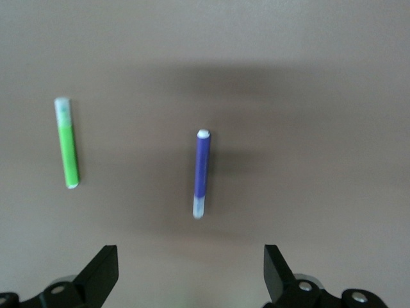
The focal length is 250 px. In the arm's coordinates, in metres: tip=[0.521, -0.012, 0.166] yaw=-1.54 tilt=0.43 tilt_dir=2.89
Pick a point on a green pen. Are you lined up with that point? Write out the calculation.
Green pen: at (67, 143)
Going straight down, the gripper lands at: (215, 140)
Gap right in the picture ≈ -0.198 m
Gap up in the picture ≈ -0.007 m
Picture right, in the arm's axes = (cos(yaw), sin(yaw)) = (cos(-1.54), sin(-1.54)) = (0.031, -1.000)
Picture up, in the arm's axes = (-sin(yaw), cos(yaw)) = (1.000, 0.031)
Move = gap right × picture right + gap up × picture up = -0.198 × (0.031, -1.000) + (-0.007) × (1.000, 0.031) = (-0.013, 0.198) m
Target = tip + move = (0.521, -0.012) + (-0.013, 0.198) = (0.508, 0.186) m
Length of the move = √((-0.013)² + 0.198²) = 0.198 m
Lined up (within 0.02 m)? 0.198 ≥ 0.02, so no
